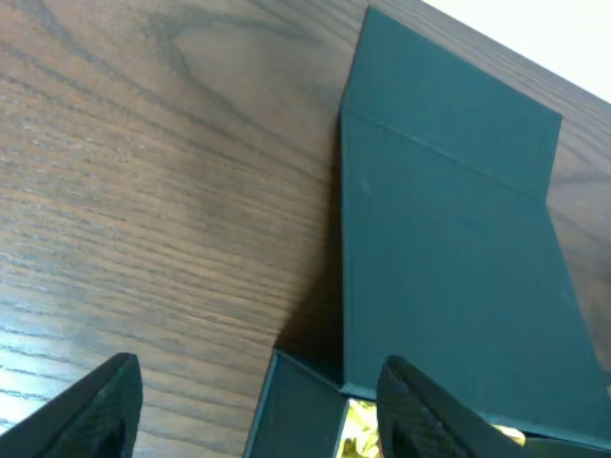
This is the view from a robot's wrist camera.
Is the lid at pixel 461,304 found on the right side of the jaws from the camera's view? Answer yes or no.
Yes
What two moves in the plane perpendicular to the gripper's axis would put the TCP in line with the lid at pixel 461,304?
Right 11.8 cm, down 7.1 cm
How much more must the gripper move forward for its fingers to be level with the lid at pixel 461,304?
~12.3 cm
